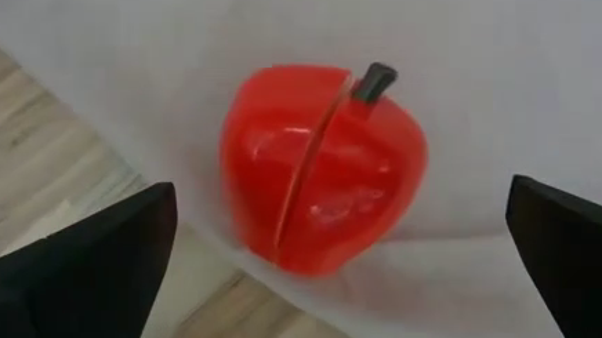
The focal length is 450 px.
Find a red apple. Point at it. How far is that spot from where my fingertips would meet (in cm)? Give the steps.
Where the fingertips would meet: pixel (340, 199), depth ≈ 11.0 cm
Red apple: pixel (322, 169), depth ≈ 12.0 cm
Ahead = object depth - fingertip depth = 12.0 - 11.0 = 1.0 cm
Right of the fingertips ≈ -0.4 cm
Down from the fingertips ≈ -0.6 cm
Straight-line distance = √(ahead² + right² + down²) = √(1.0² + (-0.4)² + (-0.6)²) = 1.2 cm
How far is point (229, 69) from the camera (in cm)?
16.0
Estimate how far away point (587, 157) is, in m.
0.171
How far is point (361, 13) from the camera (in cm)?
16.4
